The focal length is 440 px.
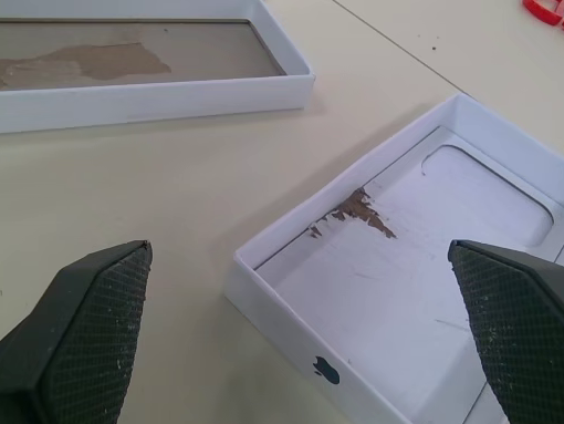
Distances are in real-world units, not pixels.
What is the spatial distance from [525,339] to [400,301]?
0.12m

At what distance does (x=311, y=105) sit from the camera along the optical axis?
0.27 metres

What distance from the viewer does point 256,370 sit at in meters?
0.16

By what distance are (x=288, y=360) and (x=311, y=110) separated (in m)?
0.16

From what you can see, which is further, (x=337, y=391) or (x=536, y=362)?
(x=337, y=391)

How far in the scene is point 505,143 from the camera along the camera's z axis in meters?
0.27

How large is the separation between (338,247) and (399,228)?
0.04m

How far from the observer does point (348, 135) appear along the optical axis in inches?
10.31

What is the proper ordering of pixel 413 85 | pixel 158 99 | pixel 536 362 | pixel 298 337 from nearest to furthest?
1. pixel 536 362
2. pixel 298 337
3. pixel 158 99
4. pixel 413 85

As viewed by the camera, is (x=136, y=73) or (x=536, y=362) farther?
(x=136, y=73)

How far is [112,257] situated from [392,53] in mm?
314

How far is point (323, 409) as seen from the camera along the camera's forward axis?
6.09 inches

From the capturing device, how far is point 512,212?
0.856ft

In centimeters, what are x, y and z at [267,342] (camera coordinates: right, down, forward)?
(-0.6, 5.0, 16.6)

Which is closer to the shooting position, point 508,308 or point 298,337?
point 508,308

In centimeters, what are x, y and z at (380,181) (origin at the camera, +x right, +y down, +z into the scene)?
(5.4, -1.7, 24.3)

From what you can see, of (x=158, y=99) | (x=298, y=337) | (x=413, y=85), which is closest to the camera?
(x=298, y=337)

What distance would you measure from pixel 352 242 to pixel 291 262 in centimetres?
3.6

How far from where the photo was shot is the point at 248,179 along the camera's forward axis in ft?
0.71

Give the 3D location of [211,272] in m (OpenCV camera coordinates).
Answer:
(-0.029, 0.025, 0.178)

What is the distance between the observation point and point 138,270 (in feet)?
0.30

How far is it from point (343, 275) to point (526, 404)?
4.80 inches

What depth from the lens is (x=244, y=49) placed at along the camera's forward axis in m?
0.29
